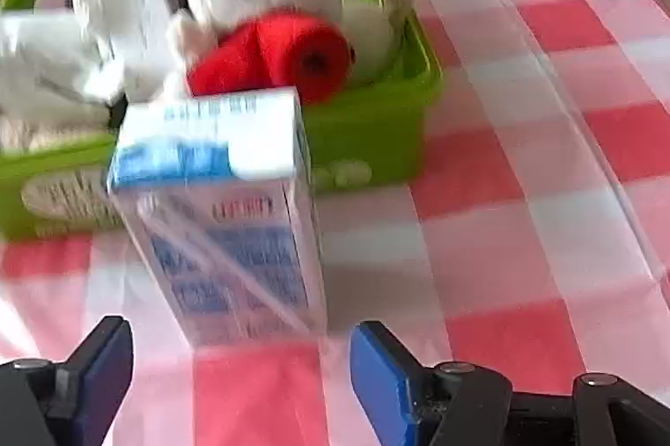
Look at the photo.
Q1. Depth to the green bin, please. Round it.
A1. ~0.29 m

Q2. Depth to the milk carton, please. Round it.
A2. ~0.21 m

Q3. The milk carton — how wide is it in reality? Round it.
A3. ~0.06 m

